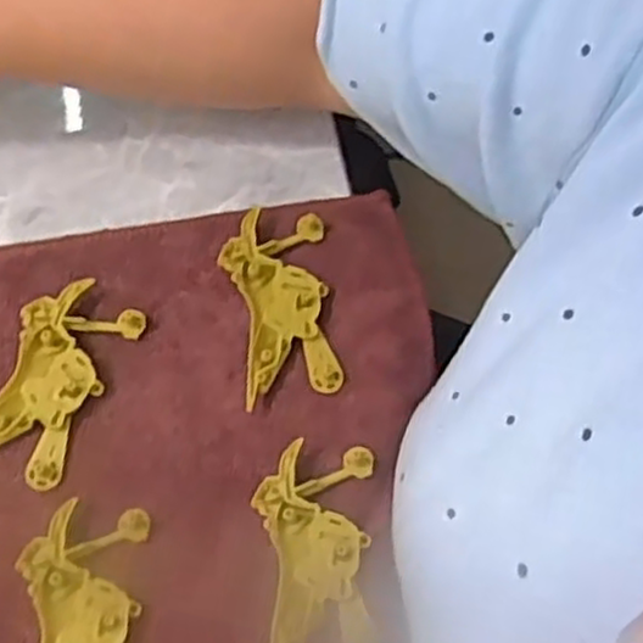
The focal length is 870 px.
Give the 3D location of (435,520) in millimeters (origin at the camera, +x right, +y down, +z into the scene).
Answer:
(44, 77, 331)

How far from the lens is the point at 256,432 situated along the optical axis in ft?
1.359

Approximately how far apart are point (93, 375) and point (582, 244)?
0.239 m

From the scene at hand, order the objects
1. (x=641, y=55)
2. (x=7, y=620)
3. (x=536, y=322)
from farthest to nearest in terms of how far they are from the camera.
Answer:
(x=7, y=620)
(x=536, y=322)
(x=641, y=55)

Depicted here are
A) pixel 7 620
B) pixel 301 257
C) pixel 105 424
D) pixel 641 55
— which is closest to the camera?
pixel 641 55

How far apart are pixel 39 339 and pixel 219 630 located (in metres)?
0.166

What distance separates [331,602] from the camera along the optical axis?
0.369 meters

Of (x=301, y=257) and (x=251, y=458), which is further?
(x=301, y=257)

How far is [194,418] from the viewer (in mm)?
418

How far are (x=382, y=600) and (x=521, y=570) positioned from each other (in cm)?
9.7

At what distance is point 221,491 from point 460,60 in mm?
214

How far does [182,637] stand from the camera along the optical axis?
1.216ft

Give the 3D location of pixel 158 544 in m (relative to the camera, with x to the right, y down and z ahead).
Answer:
(-0.074, 0.102, 0.388)

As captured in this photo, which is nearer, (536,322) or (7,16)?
(536,322)

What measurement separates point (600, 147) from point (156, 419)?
235mm

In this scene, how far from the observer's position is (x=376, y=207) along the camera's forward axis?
0.476 m

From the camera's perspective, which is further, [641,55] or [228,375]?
[228,375]

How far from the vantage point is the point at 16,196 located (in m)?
0.478

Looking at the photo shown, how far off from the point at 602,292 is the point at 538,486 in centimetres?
6.8

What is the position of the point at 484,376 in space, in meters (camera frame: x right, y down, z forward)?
(0.064, 0.022, 0.339)

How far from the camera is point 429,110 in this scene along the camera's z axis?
384 millimetres

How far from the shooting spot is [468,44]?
1.146 feet

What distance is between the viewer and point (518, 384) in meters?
0.315
